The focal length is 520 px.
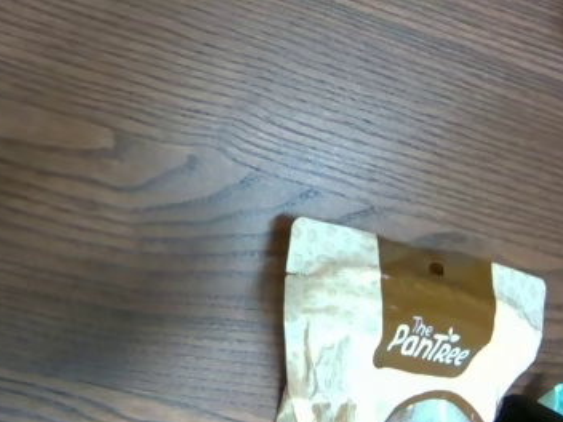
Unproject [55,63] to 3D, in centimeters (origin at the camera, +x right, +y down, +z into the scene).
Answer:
(-10.3, -6.8, 23.1)

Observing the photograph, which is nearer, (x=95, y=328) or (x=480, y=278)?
(x=95, y=328)

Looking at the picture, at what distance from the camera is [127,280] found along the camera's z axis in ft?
0.801

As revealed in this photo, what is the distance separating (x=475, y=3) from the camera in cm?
27.7

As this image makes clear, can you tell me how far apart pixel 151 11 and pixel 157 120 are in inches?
1.96

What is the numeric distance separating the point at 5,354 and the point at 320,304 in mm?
150

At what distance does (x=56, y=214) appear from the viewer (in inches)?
9.24

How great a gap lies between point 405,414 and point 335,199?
0.112m

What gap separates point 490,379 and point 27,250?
241mm

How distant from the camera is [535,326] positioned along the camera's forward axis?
28.4cm

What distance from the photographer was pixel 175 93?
24.4 centimetres

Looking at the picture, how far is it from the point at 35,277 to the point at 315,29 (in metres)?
0.179

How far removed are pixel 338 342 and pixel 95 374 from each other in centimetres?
11.9

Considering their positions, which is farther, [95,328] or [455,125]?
[455,125]

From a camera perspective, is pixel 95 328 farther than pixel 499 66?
No

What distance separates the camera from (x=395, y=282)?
24.2cm

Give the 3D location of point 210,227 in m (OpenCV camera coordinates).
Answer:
(-0.035, 0.008, 0.252)

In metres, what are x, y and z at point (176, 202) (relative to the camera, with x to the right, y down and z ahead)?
(-0.051, -0.004, 0.248)

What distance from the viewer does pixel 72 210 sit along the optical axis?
0.236 metres

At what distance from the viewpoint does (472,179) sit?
0.282m

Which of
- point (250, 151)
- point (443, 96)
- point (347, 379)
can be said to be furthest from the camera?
point (443, 96)

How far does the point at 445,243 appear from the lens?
0.923 ft

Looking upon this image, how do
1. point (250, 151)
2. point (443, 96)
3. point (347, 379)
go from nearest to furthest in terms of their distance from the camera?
point (347, 379)
point (250, 151)
point (443, 96)
